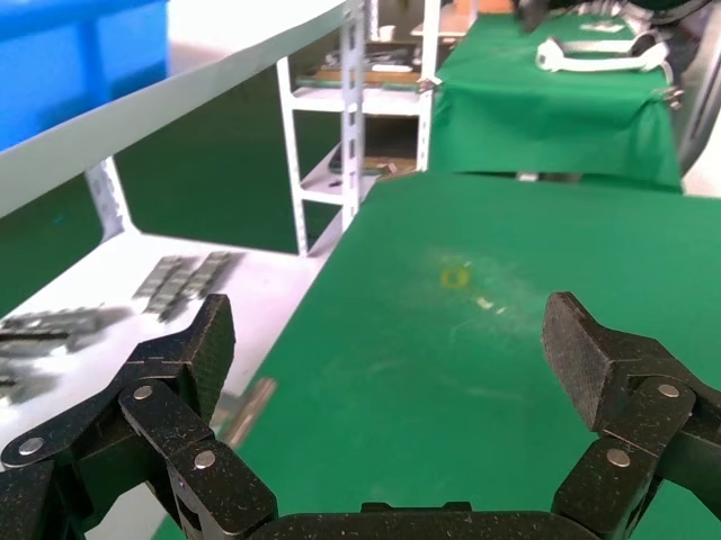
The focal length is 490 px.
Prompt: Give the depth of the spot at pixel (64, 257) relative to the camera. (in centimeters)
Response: 217.6 cm

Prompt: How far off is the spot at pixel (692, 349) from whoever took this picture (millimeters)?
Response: 456 mm

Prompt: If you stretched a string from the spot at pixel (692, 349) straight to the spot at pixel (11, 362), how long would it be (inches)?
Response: 30.3 in

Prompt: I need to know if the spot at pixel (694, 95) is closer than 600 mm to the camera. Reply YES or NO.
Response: NO

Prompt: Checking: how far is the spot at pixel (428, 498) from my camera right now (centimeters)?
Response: 34.0 cm

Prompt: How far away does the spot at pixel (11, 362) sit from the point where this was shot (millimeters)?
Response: 610 mm

